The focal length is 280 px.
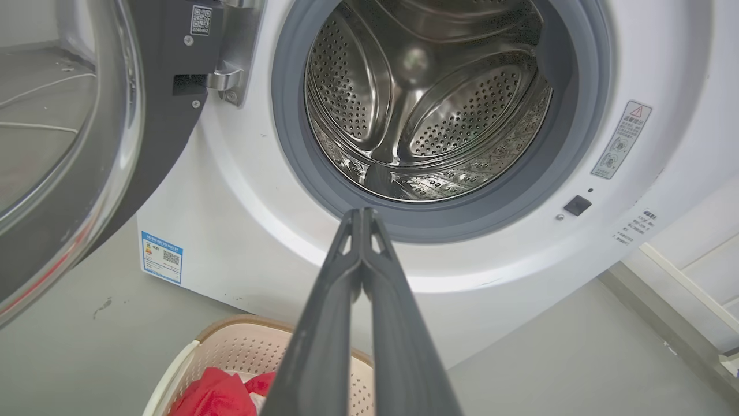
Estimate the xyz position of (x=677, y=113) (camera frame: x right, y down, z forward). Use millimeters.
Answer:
(296, -83, 255)

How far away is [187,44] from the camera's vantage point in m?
0.22

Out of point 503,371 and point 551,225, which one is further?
point 503,371

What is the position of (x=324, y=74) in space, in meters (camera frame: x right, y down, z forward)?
(-0.101, -0.295, 0.662)

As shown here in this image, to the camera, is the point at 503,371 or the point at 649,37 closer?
the point at 649,37

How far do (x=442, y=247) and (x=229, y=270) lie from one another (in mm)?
338

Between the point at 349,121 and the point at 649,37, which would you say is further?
the point at 349,121

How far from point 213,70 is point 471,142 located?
1.986 ft

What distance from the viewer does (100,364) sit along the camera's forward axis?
404 millimetres

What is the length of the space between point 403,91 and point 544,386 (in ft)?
2.76

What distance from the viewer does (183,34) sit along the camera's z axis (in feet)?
0.68

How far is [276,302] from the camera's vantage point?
0.49 meters

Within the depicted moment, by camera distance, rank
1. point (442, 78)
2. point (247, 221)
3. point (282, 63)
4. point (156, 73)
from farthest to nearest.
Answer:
point (442, 78)
point (247, 221)
point (282, 63)
point (156, 73)

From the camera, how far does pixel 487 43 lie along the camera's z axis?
574mm

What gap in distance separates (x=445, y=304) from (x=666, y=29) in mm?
396

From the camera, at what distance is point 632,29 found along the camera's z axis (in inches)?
9.07

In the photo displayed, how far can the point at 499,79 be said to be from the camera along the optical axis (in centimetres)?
62.3

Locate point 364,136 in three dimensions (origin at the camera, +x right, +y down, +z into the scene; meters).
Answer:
(-0.007, -0.165, 0.735)

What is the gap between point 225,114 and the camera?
1.059 ft

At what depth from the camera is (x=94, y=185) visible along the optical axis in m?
0.15

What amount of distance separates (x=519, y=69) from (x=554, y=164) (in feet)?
1.33

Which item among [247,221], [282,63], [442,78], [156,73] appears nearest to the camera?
[156,73]

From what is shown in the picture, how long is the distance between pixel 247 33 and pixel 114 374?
0.51m
